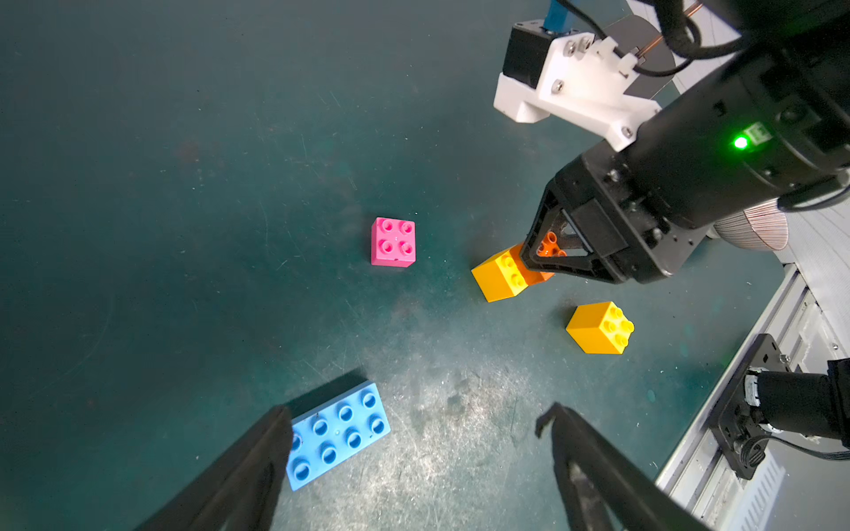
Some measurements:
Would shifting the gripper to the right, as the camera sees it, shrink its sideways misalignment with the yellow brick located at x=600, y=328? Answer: yes
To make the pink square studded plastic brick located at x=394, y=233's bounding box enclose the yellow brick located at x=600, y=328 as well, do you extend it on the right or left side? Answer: right
